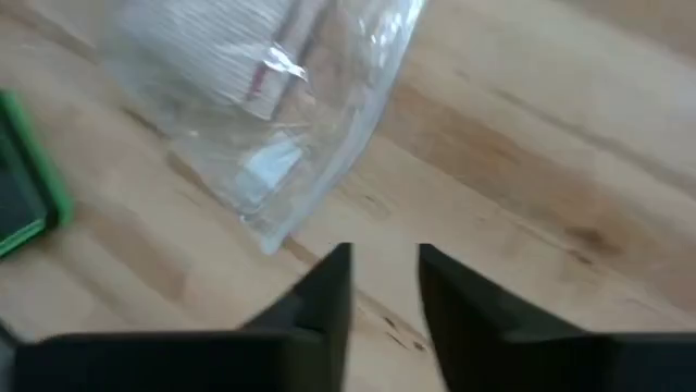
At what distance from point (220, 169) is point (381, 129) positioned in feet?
0.34

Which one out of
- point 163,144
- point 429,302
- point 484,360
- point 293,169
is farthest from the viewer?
point 163,144

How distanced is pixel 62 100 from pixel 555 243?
329 millimetres

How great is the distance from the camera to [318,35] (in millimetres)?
186

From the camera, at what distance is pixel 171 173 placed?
231 millimetres

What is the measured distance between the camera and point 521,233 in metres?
0.17

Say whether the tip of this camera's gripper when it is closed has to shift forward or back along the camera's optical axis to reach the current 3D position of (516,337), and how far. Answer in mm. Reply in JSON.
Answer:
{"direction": "back", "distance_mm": 54}

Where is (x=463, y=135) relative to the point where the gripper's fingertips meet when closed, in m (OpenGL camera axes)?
(0.044, 0.049, -0.065)

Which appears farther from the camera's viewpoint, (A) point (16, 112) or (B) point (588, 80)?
(A) point (16, 112)

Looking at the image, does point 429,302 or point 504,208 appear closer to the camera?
point 429,302

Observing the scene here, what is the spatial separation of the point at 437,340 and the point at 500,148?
11.4 cm

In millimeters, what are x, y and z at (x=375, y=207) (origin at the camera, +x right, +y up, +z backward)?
(12, -5, -194)

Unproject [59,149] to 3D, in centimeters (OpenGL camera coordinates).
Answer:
(-21.9, 3.6, -25.8)

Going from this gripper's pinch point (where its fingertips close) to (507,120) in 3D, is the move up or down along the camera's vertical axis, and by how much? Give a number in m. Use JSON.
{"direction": "up", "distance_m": 0.055}

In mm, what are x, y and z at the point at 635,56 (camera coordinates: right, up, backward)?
(120, 60, -148)

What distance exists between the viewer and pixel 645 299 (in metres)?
0.16

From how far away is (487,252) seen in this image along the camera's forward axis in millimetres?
180

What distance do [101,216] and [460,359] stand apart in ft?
0.92

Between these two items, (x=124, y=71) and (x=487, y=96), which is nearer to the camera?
(x=487, y=96)

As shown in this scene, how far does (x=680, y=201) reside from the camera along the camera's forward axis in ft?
0.50

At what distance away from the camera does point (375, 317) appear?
20.6cm

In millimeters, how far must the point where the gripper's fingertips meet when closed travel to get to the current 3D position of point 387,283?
96

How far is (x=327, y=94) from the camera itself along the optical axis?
0.625ft

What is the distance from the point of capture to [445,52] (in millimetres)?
169

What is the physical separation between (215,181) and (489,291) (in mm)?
191

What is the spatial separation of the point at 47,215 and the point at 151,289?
92 mm

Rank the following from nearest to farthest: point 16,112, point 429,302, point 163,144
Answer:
point 429,302 < point 163,144 < point 16,112
